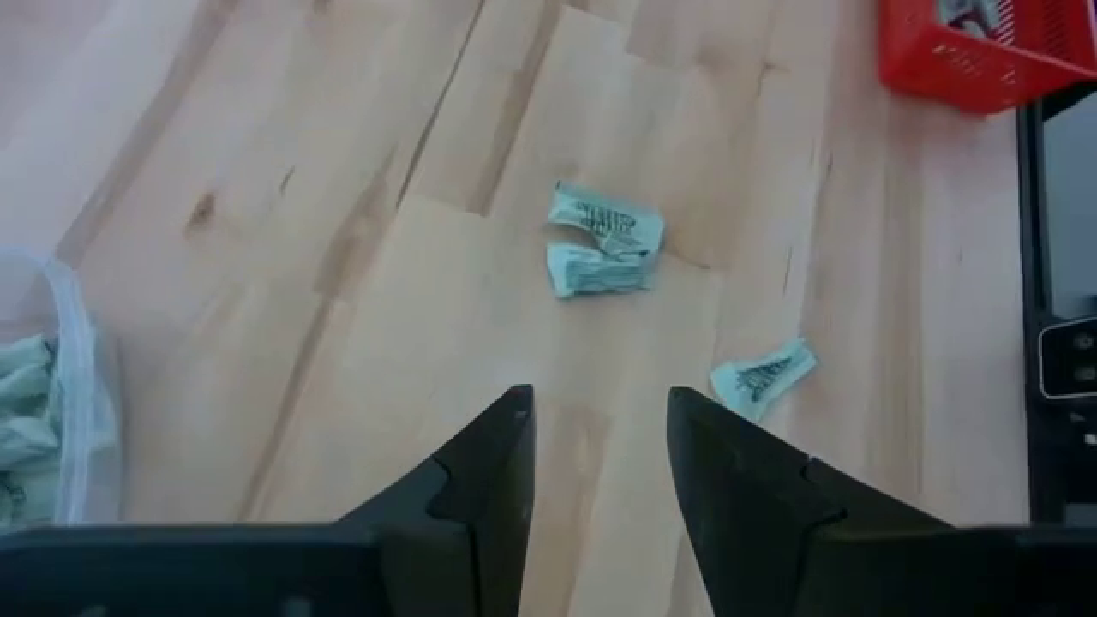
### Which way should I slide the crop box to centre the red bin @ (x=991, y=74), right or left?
right

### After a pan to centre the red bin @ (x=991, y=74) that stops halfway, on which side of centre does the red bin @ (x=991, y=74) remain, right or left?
right

